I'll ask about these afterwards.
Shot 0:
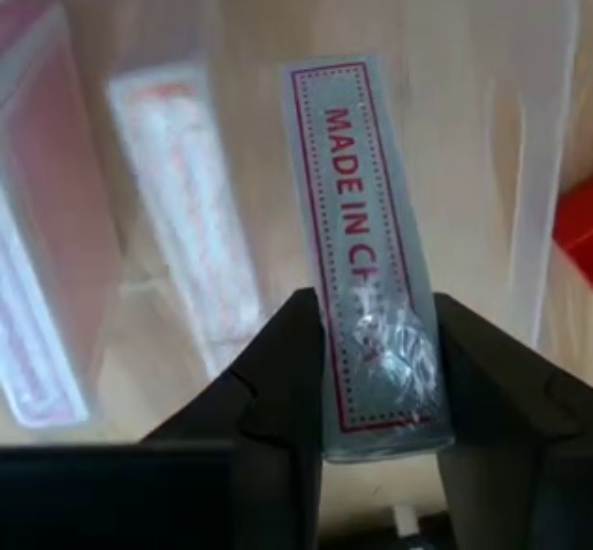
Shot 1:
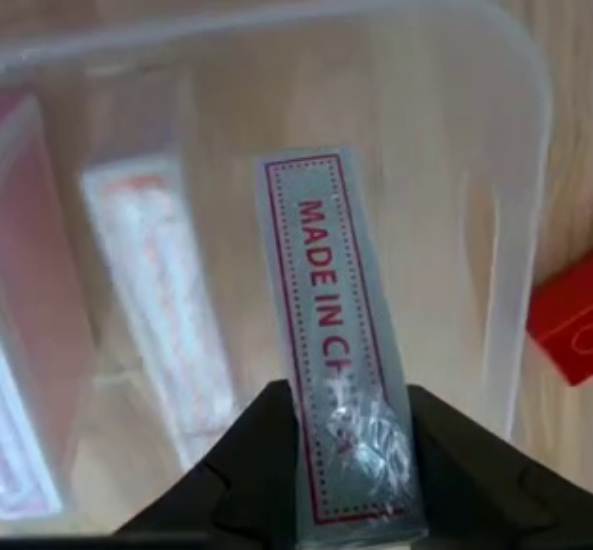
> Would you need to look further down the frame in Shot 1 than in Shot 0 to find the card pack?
yes
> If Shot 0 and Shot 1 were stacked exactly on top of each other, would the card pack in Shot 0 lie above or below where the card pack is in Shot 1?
above
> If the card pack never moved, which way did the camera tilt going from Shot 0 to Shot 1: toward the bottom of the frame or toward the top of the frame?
toward the top of the frame
